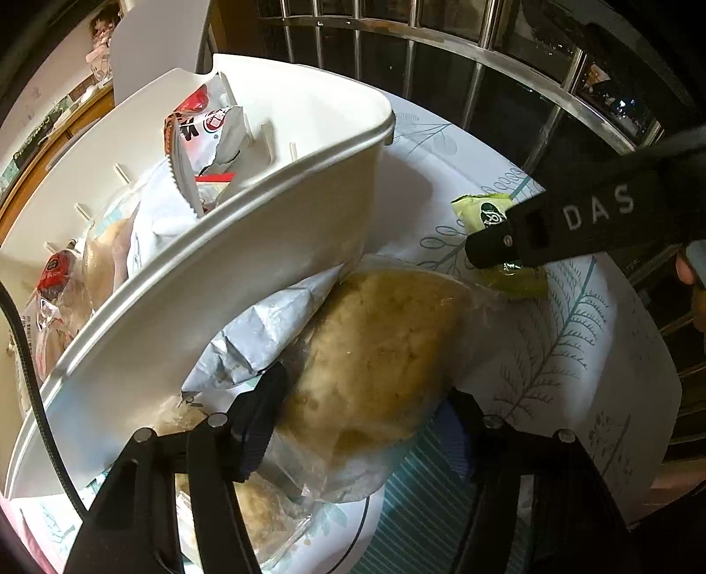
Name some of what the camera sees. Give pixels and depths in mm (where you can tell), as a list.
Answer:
- white bin [247, 247]: 67 mm
- clear bread bag [375, 353]

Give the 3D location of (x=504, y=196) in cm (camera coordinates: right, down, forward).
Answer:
(9.3, -6.3, 14.0)

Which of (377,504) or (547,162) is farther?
(547,162)

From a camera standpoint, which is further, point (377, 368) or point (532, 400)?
point (532, 400)

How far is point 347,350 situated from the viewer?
0.306 feet

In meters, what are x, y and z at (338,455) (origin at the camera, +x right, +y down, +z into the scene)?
(-0.005, 0.054, 0.084)

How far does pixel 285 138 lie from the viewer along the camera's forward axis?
0.447ft

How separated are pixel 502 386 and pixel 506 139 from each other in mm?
349

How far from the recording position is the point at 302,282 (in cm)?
9.7

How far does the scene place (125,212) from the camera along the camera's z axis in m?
0.174

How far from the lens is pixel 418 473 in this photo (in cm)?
10.2

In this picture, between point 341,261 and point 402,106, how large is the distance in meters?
0.207

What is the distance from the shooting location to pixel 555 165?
25.3 cm

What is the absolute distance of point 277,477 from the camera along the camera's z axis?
0.100 m

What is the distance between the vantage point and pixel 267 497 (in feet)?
0.269

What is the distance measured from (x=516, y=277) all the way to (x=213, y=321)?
0.448ft

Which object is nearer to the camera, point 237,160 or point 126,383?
point 126,383

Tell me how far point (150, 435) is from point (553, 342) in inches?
7.41
